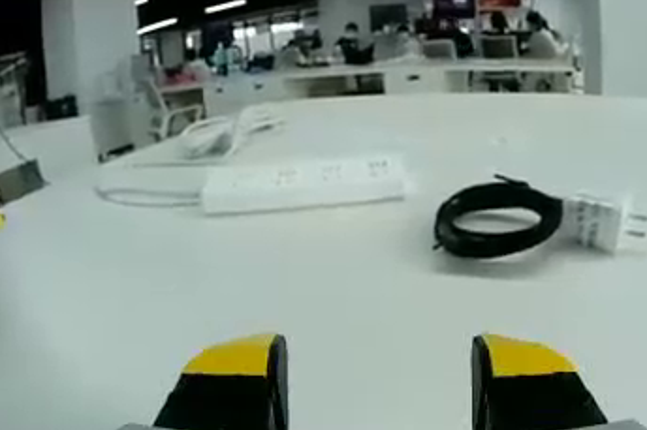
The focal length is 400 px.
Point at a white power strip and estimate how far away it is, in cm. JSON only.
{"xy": [352, 179], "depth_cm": 37.4}
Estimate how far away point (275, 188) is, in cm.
37.2
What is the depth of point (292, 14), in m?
5.21
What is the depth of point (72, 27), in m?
3.28
